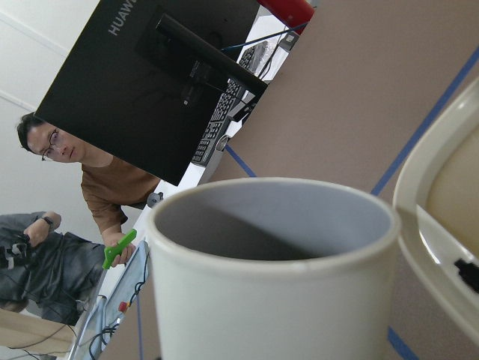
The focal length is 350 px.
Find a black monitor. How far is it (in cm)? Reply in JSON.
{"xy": [125, 93], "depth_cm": 71.5}
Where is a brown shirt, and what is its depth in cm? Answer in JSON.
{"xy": [118, 184], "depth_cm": 157.3}
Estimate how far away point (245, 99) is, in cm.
88.5
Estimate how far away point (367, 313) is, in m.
0.10
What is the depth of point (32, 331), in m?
1.44
